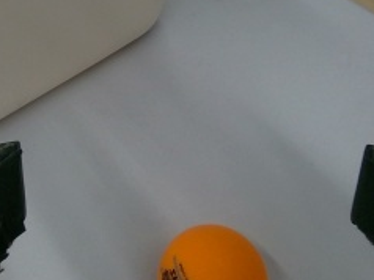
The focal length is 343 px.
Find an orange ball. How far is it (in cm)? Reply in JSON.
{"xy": [214, 269], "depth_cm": 11.3}
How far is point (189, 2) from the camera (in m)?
0.241
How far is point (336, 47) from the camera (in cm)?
22.0
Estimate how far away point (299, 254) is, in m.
0.151
